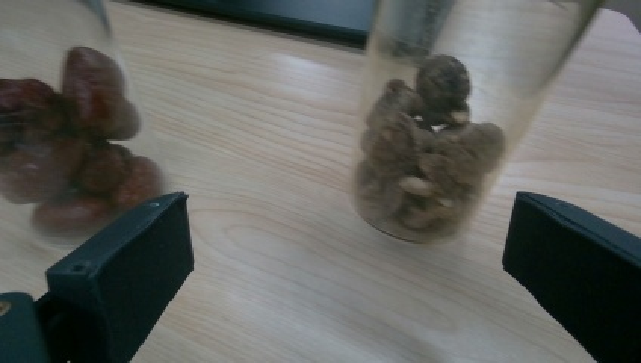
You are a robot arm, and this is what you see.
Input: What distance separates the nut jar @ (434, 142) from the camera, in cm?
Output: 11.5 centimetres
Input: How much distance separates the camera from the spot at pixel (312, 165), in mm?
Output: 185 millimetres
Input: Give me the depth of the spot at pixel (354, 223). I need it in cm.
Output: 15.8 centimetres
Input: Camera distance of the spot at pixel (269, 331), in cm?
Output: 12.1 centimetres
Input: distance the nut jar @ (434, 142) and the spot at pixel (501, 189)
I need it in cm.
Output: 8.7 centimetres
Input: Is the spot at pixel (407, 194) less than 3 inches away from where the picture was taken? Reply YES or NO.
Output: NO
